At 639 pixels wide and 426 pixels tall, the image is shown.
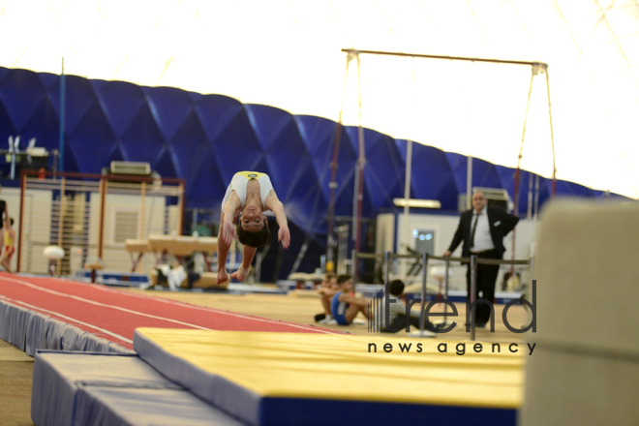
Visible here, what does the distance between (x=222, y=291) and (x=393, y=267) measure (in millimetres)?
8259

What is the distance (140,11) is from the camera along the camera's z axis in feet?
141

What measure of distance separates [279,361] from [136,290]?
769 inches

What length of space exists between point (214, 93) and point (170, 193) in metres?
11.8

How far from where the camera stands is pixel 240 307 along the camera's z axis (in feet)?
58.9

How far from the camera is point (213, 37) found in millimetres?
42969

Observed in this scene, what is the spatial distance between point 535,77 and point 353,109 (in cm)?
577

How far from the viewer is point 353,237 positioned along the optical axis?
4234cm

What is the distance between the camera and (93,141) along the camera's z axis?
42625 millimetres

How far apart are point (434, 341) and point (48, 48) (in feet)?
118

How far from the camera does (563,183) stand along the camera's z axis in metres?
47.2

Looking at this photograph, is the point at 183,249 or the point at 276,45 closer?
the point at 183,249

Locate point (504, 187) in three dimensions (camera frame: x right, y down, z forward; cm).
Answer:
(602, -83, 4769)

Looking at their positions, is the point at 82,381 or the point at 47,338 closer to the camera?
the point at 82,381

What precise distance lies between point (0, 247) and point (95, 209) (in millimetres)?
9368

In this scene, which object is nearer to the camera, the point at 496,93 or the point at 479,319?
the point at 479,319

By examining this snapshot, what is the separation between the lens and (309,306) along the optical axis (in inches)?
839

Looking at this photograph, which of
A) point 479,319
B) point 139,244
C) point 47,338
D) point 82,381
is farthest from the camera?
point 139,244

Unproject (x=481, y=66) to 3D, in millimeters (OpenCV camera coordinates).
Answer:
(4869, -4404, 44094)

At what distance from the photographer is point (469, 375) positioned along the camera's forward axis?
5.12m

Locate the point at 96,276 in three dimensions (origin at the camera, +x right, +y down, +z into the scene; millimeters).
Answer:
(-4635, 1317, 30500)

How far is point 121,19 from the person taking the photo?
141ft

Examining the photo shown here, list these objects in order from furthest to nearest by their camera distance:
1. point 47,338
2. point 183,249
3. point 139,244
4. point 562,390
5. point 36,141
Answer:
point 36,141
point 139,244
point 183,249
point 47,338
point 562,390
